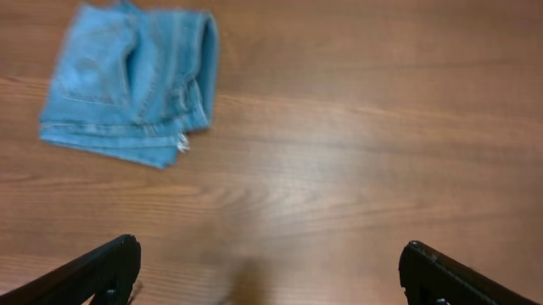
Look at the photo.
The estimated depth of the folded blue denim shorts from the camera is 425 millimeters.
